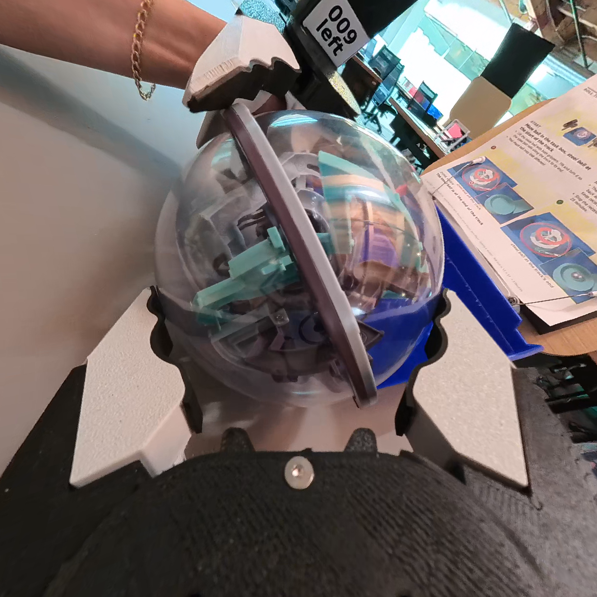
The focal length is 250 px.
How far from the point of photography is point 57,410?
2.54 inches

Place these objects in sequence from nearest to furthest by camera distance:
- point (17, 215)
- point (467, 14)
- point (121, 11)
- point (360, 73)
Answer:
1. point (17, 215)
2. point (121, 11)
3. point (360, 73)
4. point (467, 14)

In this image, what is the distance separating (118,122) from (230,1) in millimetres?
841

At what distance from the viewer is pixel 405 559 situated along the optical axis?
0.040 metres

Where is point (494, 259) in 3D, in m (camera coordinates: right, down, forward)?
(0.260, -0.052, 0.333)

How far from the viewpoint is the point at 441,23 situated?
443.2cm

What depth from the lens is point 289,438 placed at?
17.9cm

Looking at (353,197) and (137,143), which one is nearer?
(353,197)

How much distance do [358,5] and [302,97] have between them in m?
0.066

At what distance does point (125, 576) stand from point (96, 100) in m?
0.368

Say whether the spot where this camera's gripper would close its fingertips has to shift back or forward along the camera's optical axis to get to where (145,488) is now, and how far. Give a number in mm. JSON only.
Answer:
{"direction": "back", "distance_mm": 105}

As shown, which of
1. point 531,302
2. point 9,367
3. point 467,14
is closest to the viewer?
point 9,367

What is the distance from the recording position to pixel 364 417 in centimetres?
22.5

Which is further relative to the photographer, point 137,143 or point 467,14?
point 467,14

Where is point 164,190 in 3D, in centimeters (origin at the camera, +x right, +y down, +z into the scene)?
(-12.8, -10.3, 23.8)

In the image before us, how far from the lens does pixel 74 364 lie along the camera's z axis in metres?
0.137

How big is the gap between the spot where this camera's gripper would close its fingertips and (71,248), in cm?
15.3

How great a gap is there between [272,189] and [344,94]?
153mm

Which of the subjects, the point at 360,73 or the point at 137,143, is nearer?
the point at 137,143

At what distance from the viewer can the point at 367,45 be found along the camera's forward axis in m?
3.901

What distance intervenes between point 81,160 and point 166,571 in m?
0.278

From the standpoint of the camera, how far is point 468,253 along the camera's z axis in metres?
0.338

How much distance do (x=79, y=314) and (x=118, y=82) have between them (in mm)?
300

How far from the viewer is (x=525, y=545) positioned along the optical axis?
1.72 inches

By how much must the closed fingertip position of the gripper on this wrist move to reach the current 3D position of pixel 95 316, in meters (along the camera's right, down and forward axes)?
(-0.125, 0.026, 0.001)

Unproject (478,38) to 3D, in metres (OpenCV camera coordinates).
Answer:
(3.063, -4.442, 4.272)

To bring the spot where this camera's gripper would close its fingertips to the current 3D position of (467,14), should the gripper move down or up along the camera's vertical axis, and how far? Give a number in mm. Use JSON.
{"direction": "up", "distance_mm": 4918}
